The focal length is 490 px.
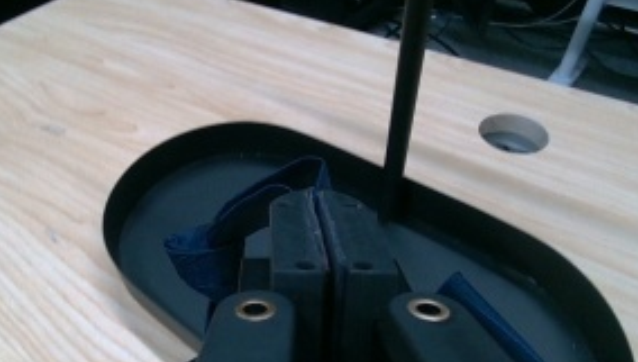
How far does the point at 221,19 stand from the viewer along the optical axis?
53.7 centimetres

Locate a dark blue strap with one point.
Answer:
(232,225)

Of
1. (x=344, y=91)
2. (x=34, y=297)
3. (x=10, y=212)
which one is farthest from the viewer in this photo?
(x=344, y=91)

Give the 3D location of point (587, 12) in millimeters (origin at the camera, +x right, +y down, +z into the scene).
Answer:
(718, -451, 1420)

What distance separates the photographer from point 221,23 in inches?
20.79

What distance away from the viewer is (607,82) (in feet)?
5.17

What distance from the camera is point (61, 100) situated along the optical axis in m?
0.43

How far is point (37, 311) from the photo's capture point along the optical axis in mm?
265

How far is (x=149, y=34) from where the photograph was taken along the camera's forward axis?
51.2 centimetres

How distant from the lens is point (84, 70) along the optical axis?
0.46 meters

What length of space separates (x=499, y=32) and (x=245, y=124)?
1.69 meters

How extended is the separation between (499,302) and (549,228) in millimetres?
73

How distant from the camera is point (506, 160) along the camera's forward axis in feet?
1.19

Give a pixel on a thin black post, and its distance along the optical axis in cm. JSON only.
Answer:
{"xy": [403, 82], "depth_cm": 24.0}

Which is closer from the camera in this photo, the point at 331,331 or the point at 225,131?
the point at 331,331

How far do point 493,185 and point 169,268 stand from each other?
22.1cm

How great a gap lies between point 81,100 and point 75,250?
18.2cm

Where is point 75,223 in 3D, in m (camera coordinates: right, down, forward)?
(-0.166, 0.029, 0.317)

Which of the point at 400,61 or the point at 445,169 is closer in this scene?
the point at 400,61
